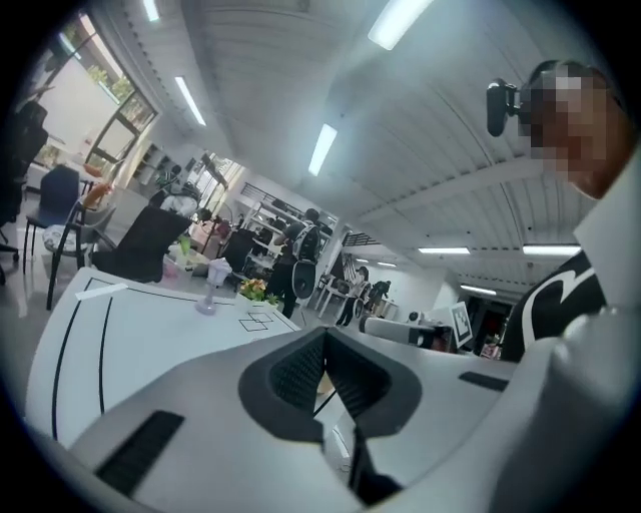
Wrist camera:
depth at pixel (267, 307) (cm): 67
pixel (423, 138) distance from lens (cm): 132
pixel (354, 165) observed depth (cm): 237
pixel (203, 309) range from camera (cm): 41
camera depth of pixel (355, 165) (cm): 236
